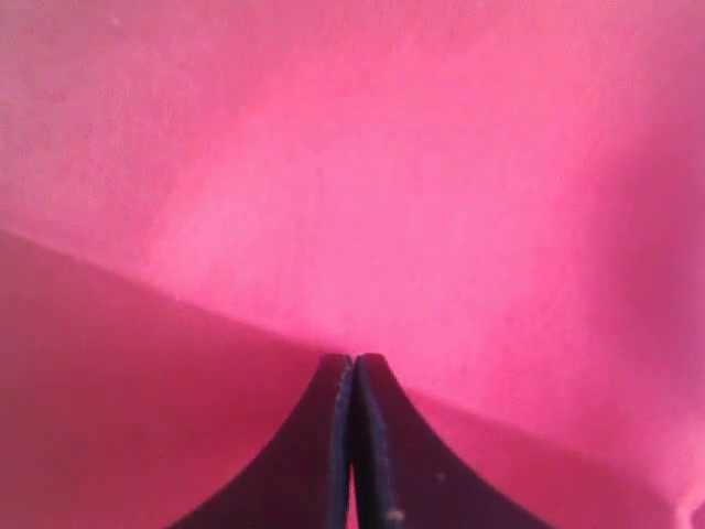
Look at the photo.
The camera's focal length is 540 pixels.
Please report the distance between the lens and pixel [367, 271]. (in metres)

approximately 0.133 metres

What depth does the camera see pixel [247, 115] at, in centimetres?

approximately 14.0 centimetres

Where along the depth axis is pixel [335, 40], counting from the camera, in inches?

approximately 5.6 inches

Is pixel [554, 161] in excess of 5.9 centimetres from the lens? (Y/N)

Y

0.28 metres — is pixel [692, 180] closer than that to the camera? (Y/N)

Y

